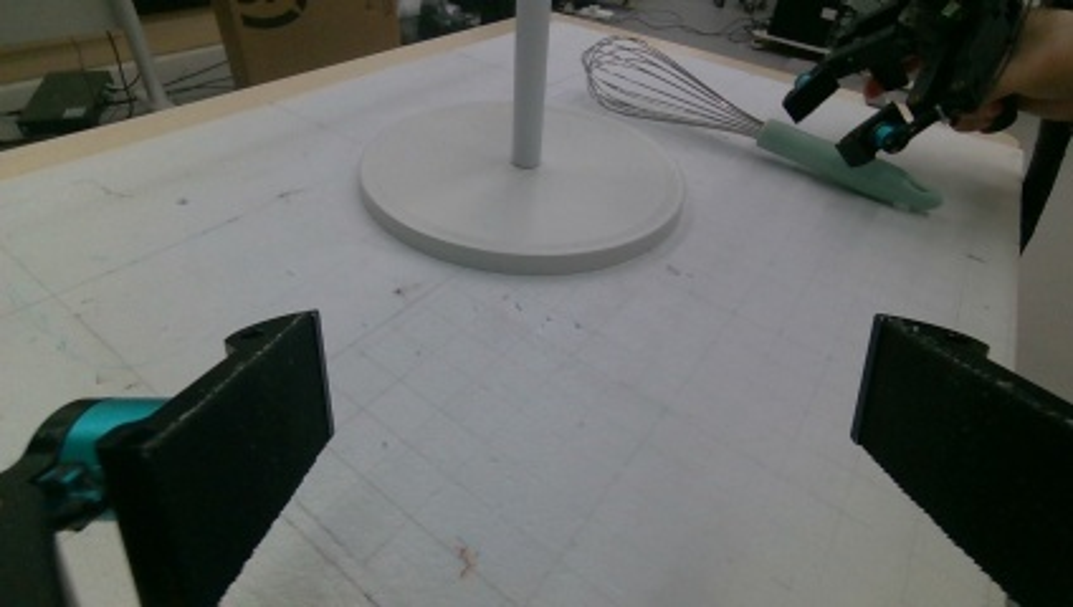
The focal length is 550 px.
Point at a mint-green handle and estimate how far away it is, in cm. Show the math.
Location: (876, 180)
Edges: (759, 132), (940, 204)
Apparent size = sqrt((940 - 759)^2 + (204 - 132)^2) = 195 px
Real size ≈ 13.0 cm
Distance from the camera = focal length * real size / apparent size = 550 * 13.0 / 195 = 36.7 cm
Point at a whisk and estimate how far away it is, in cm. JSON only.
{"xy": [641, 84], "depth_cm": 53.0}
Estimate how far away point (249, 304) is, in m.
0.254
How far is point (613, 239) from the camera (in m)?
0.301
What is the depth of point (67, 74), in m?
1.995
